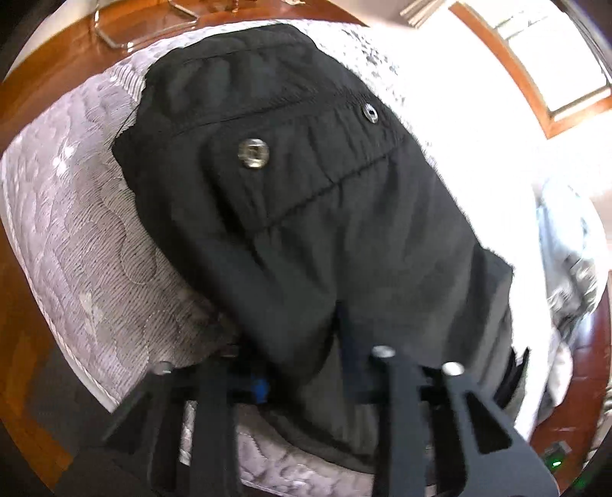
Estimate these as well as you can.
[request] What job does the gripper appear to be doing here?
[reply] It appears to be handling or folding a dark piece of clothing.
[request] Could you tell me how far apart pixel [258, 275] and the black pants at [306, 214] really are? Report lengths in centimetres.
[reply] A straight line from pixel [258, 275] to the black pants at [306, 214] would be 3.5 cm long.
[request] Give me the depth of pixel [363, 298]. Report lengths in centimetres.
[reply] In this image, the depth of pixel [363, 298] is roughly 11.8 cm.
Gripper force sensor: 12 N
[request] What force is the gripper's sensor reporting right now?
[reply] 12 N
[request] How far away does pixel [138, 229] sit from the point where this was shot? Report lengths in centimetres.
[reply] From the lens, pixel [138, 229] is about 11.1 cm away.
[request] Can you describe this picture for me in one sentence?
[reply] A black gripper reaches toward a dark garment with metal snaps lying on a pale quilted cover, with a brown floor visible at the side.
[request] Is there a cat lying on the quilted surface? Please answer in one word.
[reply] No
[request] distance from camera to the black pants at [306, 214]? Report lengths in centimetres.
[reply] Relative to the camera, the black pants at [306, 214] sit at a depth of 10.7 cm.
